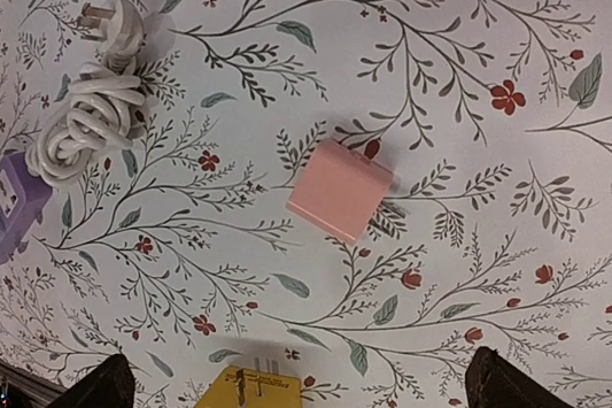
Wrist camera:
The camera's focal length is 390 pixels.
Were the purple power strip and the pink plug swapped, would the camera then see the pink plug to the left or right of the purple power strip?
Left
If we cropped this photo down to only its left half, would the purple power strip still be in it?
Yes
